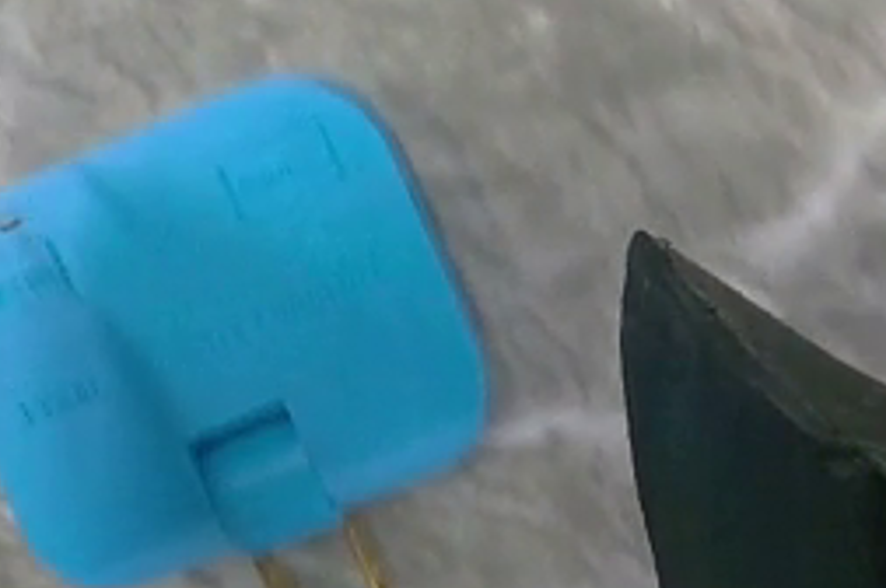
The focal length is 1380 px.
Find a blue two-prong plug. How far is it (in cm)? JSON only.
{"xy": [225, 351], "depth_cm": 17.4}
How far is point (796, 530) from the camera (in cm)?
9.0
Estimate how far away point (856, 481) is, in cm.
8.3
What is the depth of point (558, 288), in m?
0.19
